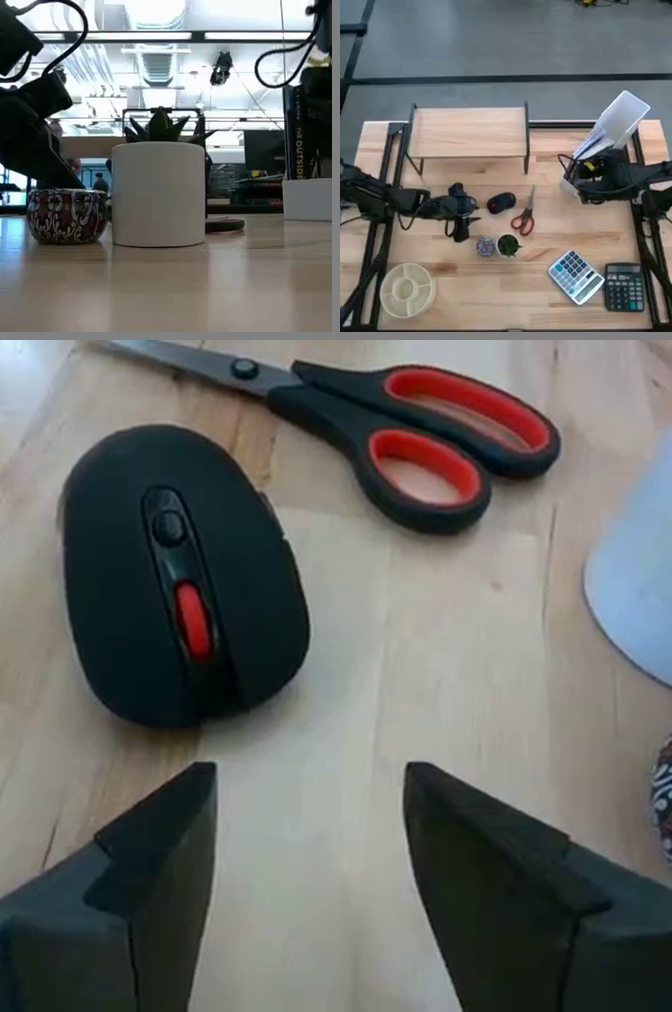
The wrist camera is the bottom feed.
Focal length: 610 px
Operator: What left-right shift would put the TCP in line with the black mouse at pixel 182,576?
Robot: 2.8 cm to the left
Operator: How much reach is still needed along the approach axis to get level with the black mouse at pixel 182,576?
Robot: about 5.2 cm
